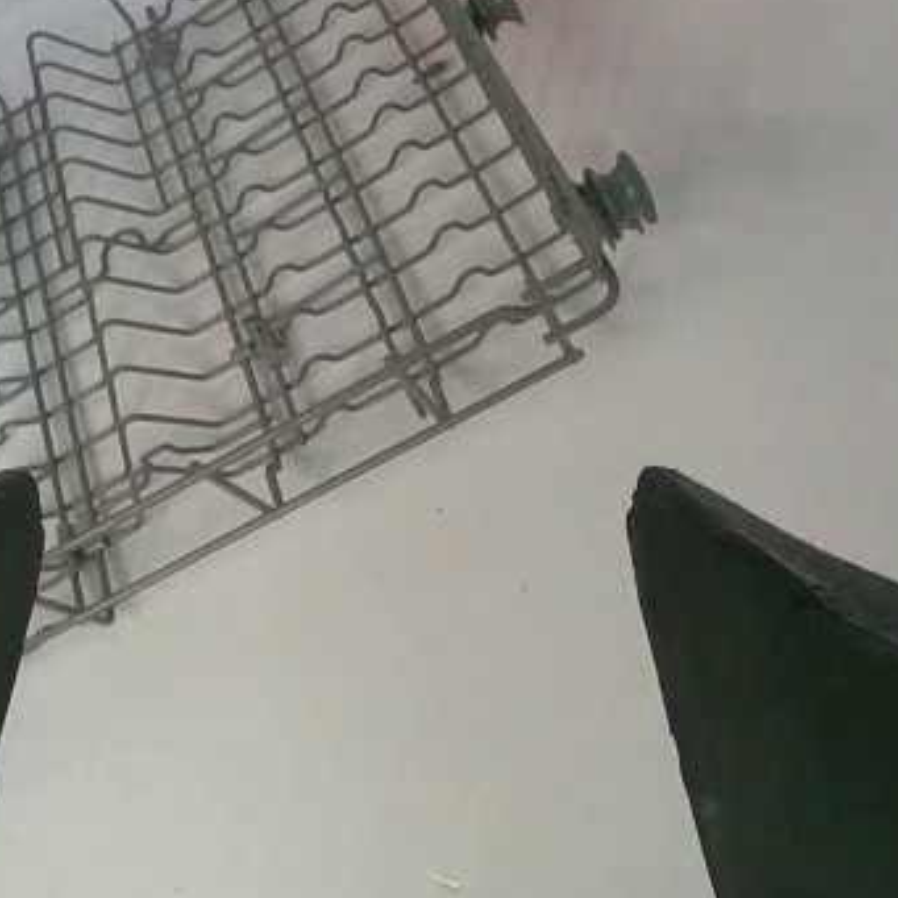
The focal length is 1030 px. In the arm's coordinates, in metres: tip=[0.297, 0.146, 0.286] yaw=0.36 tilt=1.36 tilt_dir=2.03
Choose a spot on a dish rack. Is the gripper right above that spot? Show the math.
Dish rack: at (269, 230)
Going straight down, the gripper lands at: (636, 703)
Gap right in the picture ≈ -0.161 m
Gap up in the picture ≈ 0.248 m
Picture right, in the arm's axes = (cos(yaw), sin(yaw)) = (cos(0.36), sin(0.36)) = (0.936, 0.352)
Picture up, in the arm's axes = (-sin(yaw), cos(yaw)) = (-0.352, 0.936)
Move = gap right · picture right + gap up · picture up = -0.161 · (0.936, 0.352) + 0.248 · (-0.352, 0.936) = (-0.238, 0.175) m
Target = tip + move = (0.297, 0.146) + (-0.238, 0.175) = (0.059, 0.321) m
Distance to move = √((-0.238)² + 0.175²) = 0.295 m
Lined up (within 0.02 m)? 0.295 ≥ 0.02, so no
